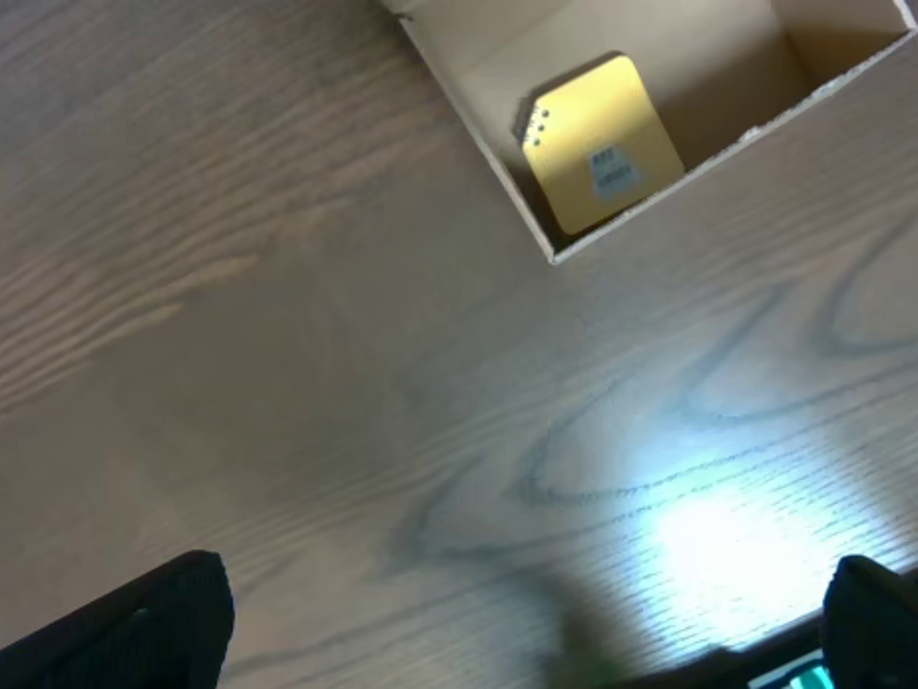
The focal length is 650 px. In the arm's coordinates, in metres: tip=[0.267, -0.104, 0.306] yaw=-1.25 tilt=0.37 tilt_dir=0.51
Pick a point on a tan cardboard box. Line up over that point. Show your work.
Tan cardboard box: pixel (755, 80)
Spot straight below the gripper: (555, 368)
Gap right in the image ≈ 0.117 m
Gap up in the image ≈ 0.173 m
Image right, in the arm's axes = (cos(yaw), sin(yaw)) = (cos(-1.25), sin(-1.25)) = (0.315, -0.949)
Image up, in the arm's axes = (-sin(yaw), cos(yaw)) = (0.949, 0.315)
Move = gap right × image right + gap up × image up = 0.117 × (0.315, -0.949) + 0.173 × (0.949, 0.315) = (0.201, -0.057) m
New position = tip + move = (0.267, -0.104) + (0.201, -0.057) = (0.468, -0.161) m
Distance to move = √(0.201² + (-0.057)²) = 0.209 m
Lined up to begin with (within 0.02 m)? 0.209 ≥ 0.02, so no
